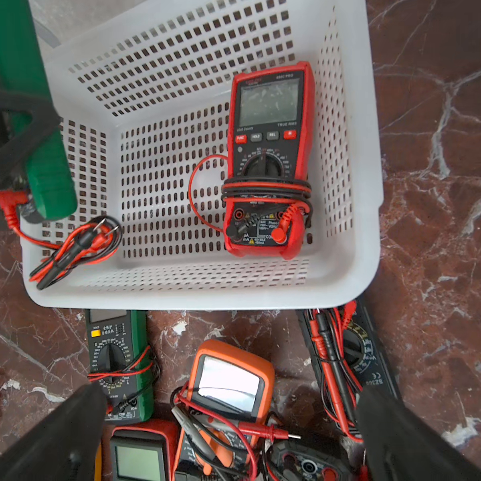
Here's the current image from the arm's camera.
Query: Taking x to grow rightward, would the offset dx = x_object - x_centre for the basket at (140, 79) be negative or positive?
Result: negative
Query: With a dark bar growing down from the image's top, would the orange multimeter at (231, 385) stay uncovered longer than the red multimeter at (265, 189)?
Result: yes
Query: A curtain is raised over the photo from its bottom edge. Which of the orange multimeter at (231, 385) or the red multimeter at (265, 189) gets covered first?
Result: the orange multimeter
